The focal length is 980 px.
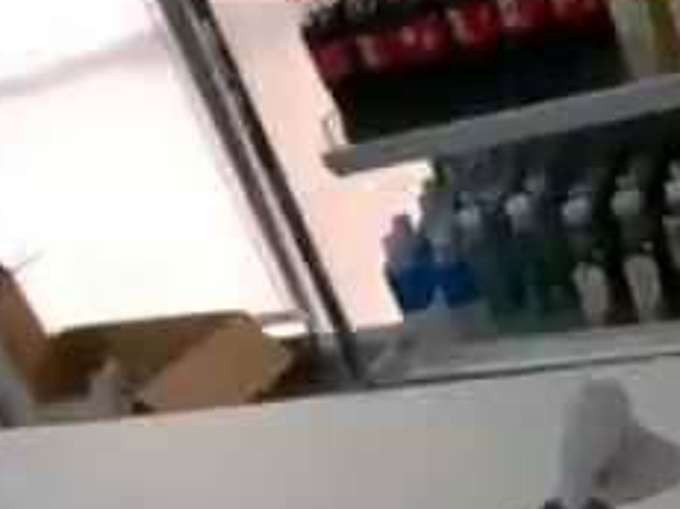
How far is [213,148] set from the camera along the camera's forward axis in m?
2.411

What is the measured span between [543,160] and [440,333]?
303mm

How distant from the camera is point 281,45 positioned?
2.199 meters

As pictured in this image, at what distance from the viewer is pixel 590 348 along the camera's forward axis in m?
1.335

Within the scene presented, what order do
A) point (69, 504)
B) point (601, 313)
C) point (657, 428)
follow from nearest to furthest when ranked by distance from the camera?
point (657, 428) < point (69, 504) < point (601, 313)

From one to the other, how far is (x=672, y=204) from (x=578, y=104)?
0.178 metres

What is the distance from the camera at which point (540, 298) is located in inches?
53.61

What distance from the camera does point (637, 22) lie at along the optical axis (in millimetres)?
1136

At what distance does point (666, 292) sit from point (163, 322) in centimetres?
159.5

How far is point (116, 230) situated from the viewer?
2.704 m

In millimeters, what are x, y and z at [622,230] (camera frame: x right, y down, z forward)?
(374, -33, 1259)

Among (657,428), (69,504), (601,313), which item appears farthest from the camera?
(601,313)

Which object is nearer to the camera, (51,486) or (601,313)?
(51,486)

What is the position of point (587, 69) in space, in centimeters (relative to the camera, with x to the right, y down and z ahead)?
(31.3, -23.6, 121.8)

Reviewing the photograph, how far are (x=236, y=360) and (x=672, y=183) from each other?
132.9cm

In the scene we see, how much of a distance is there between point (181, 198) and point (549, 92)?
146.6 cm

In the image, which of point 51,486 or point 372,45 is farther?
point 372,45

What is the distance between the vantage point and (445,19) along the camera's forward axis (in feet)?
4.162

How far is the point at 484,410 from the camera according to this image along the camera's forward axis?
48.4 centimetres

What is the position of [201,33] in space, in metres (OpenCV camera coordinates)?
(-0.281, -0.472, 2.259)

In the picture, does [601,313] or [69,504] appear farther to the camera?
[601,313]

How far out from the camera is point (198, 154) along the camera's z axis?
8.054 ft

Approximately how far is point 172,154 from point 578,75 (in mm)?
1447
